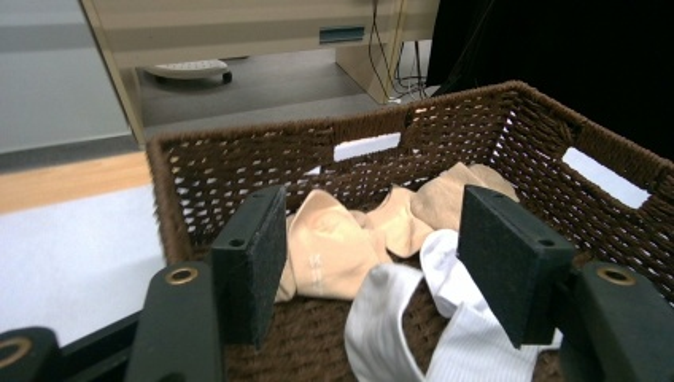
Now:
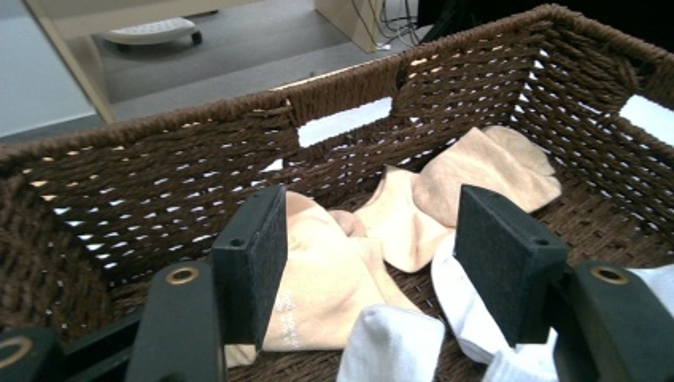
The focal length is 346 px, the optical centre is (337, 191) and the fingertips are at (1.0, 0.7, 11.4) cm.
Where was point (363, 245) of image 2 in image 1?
[372, 235]
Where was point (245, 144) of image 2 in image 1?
[299, 152]
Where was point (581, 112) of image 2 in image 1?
[537, 157]
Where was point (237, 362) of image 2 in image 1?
[279, 298]
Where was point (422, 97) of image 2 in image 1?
[422, 135]
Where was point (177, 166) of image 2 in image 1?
[253, 161]
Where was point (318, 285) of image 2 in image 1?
[339, 254]
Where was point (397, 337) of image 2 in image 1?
[393, 275]
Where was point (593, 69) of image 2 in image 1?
[544, 127]
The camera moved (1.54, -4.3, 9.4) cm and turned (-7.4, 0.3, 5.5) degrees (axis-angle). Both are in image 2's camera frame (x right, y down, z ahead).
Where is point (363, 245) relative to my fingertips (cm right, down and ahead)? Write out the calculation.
In image 1: (372, 235)
Lens distortion: small
With the camera's turn undone = (372, 235) rotated by (7.4, -0.3, -5.5) degrees = (372, 187)
Parallax in y = 187 - 245 = -58 px
Pixels from centre = 187 - 191 = -4 px
Depth = (focal length · move down - pixels from centre · move ahead) / parallax = (346 · (-4.3) - (-4) · 9.4) / (-58) = (-1487.8 - (-37.6)) / (-58) = -1450.2 / (-58) = 25.0 cm
Right of the camera = (x - centre x) · depth / focal length = (363 - 337) · 25.0 / 346 = 1.9 cm
Down from the camera = (y - centre y) · depth / focal length = (245 - 191) · 25.0 / 346 = 3.9 cm
From the fingertips = (right, down, depth) - fingertips = (1.9, 3.9, 25.0) - (1.0, 0.7, 11.4) = (0.9, 3.2, 13.6) cm
Would the fingertips close on that exact spot? no
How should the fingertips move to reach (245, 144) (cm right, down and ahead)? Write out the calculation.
In image 1: (299, 152)
Lens distortion: small
With the camera's turn undone = (299, 152) rotated by (7.4, -0.3, -5.5) degrees = (290, 110)
Parallax in x = 290 - 245 = 45 px
Pixels from centre = 290 - 337 = -47 px
Depth = (focal length · move right - pixels from centre · move ahead) / parallax = (346 · 1.54 - (-47) · 9.4) / 45 = (532.84 - (-441.8)) / 45 = 974.64 / 45 = 21.7 cm
Right of the camera = (x - centre x) · depth / focal length = (245 - 337) · 21.7 / 346 = -5.8 cm
Down from the camera = (y - centre y) · depth / focal length = (144 - 191) · 21.7 / 346 = -2.9 cm
From the fingertips = (right, down, depth) - fingertips = (-5.8, -2.9, 21.7) - (1.0, 0.7, 11.4) = (-6.8, -3.6, 10.3) cm
Would the fingertips close on that exact spot? no
